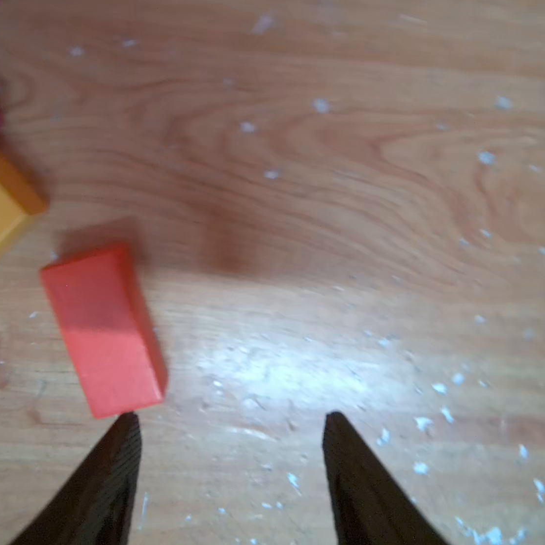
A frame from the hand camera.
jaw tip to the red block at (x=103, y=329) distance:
0.055 m.
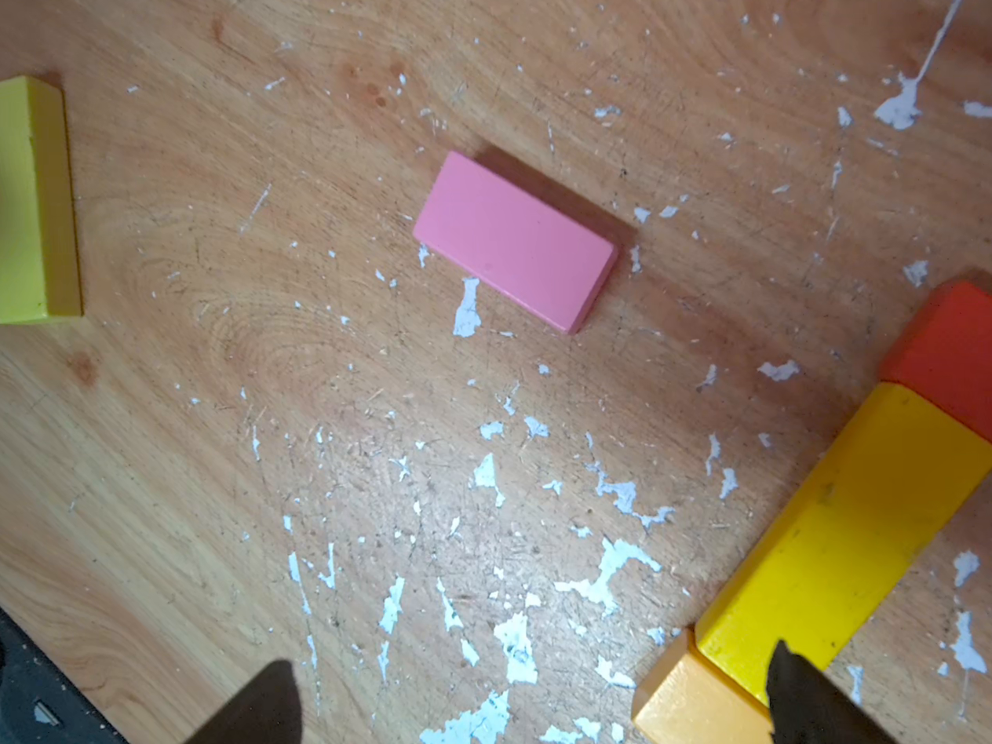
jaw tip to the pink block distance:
0.115 m.
